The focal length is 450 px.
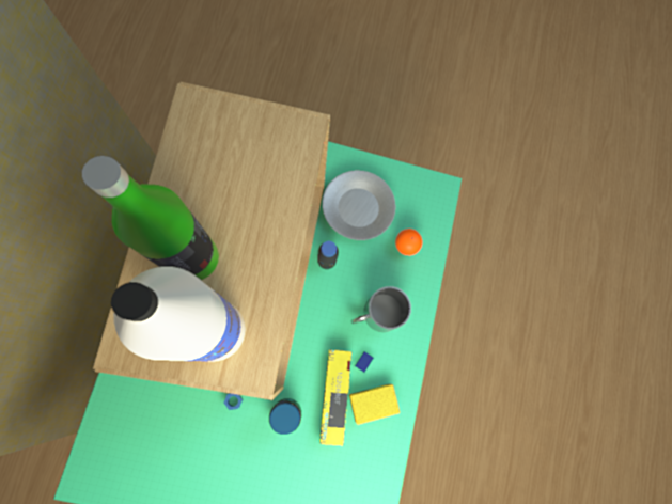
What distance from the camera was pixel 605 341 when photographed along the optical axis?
1624mm

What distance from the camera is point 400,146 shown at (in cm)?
176.8

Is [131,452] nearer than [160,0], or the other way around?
[131,452]

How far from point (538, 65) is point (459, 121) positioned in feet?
1.539

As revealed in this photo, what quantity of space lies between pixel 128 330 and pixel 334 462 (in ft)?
2.133

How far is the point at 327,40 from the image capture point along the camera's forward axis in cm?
186.3

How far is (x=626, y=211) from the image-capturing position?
176.3 cm

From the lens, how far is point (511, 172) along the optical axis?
5.815ft

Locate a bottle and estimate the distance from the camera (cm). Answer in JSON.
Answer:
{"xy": [175, 317], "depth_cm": 39.4}

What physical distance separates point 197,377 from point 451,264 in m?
1.210

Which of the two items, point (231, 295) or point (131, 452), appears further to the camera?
point (131, 452)

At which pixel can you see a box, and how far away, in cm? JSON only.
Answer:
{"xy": [336, 397], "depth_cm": 89.7}

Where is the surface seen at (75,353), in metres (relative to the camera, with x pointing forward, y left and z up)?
(1.284, 0.721, -0.285)

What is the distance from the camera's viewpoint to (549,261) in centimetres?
169.0

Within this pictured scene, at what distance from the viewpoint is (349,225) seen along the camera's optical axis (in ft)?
3.351

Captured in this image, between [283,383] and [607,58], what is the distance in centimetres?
201.3

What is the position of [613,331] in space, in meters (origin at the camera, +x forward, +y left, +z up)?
(1.636, -1.071, -0.307)

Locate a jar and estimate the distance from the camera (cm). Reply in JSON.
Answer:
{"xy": [285, 416], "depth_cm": 82.3}

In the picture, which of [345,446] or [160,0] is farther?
[160,0]

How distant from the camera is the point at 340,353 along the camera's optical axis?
3.015 ft
